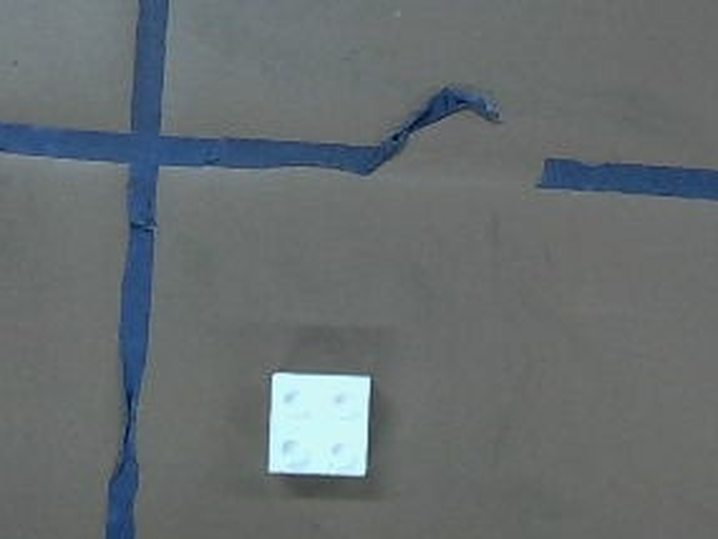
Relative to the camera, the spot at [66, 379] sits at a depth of 39.9cm.
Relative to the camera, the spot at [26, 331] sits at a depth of 40.1cm.
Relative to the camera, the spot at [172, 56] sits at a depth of 40.4cm.
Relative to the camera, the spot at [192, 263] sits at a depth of 40.0cm.
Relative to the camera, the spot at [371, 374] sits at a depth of 39.6cm.
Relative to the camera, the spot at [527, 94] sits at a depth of 40.0cm.
